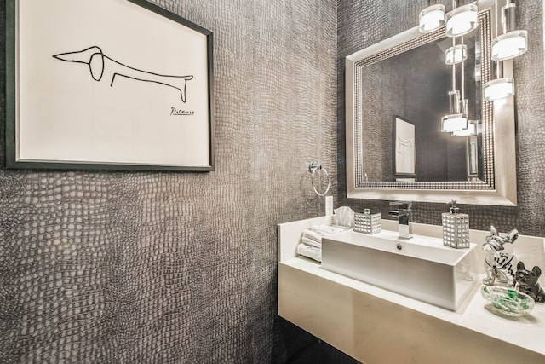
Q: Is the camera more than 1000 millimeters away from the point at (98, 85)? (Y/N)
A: N
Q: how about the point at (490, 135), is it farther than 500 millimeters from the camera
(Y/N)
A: Y
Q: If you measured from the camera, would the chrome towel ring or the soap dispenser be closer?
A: I'd say the soap dispenser.
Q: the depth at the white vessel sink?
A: 939 millimeters from the camera.
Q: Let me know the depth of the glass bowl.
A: Close to 833 millimeters.
